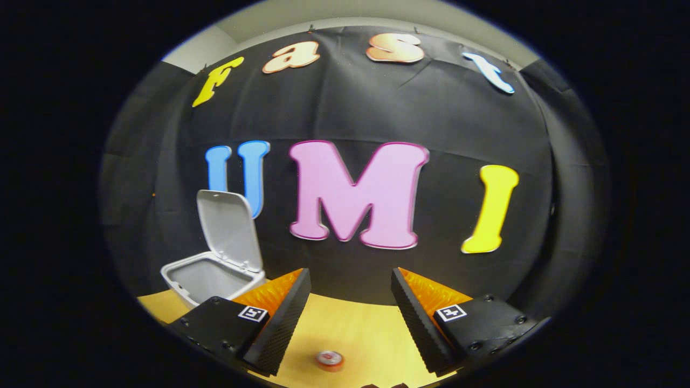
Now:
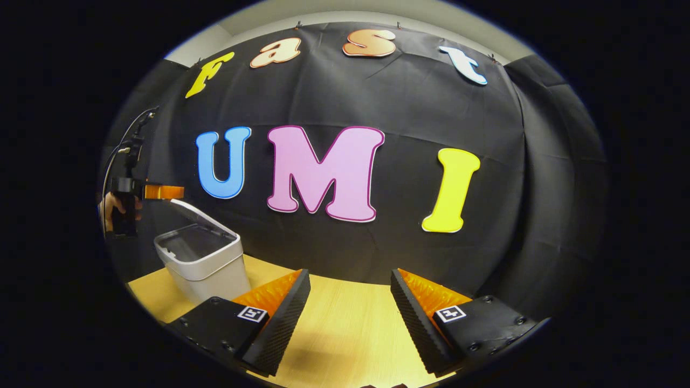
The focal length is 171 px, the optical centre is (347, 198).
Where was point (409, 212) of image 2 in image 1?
[449, 235]
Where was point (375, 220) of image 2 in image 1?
[416, 247]
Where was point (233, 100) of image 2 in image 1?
[246, 110]
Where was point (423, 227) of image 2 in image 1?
[463, 249]
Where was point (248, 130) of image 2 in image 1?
[265, 145]
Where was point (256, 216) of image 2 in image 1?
[278, 243]
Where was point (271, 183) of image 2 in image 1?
[296, 207]
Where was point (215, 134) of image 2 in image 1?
[227, 149]
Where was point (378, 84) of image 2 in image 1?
[413, 94]
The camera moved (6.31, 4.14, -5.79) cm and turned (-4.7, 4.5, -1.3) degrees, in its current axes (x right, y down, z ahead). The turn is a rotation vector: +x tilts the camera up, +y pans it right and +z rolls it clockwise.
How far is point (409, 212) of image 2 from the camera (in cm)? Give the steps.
Match in image 1: (449, 235)
Lens distortion: too large to triangulate
Estimated depth ≈ 48.0 cm
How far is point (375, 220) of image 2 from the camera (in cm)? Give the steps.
Match in image 1: (416, 247)
Lens distortion: too large to triangulate
Estimated depth ≈ 49.7 cm
